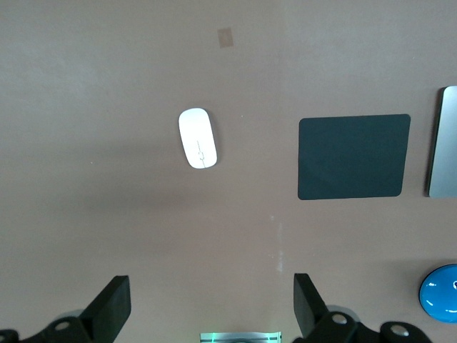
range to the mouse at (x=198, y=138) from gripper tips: 37.5 centimeters
